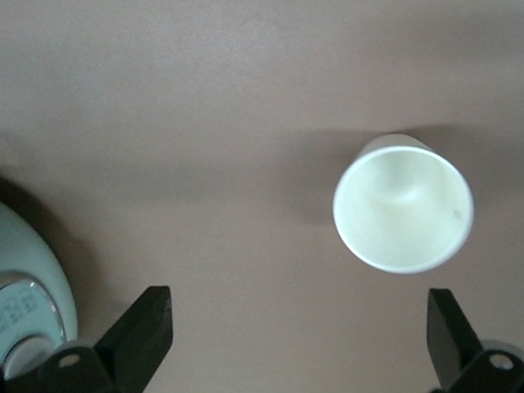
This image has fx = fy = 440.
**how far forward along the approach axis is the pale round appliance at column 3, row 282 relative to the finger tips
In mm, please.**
The pale round appliance at column 3, row 282 is 133 millimetres ahead.

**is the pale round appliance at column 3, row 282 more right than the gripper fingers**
no

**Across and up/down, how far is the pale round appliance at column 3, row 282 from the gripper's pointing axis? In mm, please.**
Go 215 millimetres to the left and 44 millimetres down.

